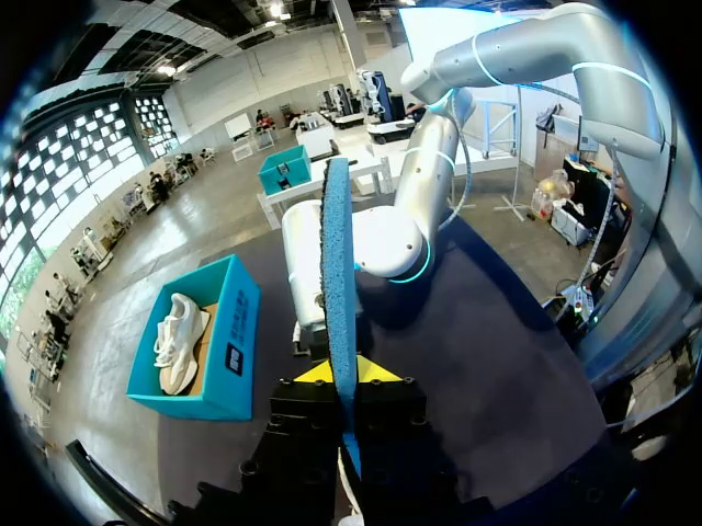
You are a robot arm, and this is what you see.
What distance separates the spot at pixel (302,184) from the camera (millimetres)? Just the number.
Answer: 1274
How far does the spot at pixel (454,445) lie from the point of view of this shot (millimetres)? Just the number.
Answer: 259
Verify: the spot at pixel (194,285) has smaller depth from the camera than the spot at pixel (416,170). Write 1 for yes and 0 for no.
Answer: 0
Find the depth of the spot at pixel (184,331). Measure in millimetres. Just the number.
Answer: 464
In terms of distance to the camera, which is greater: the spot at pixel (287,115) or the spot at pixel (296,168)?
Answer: spot at pixel (287,115)
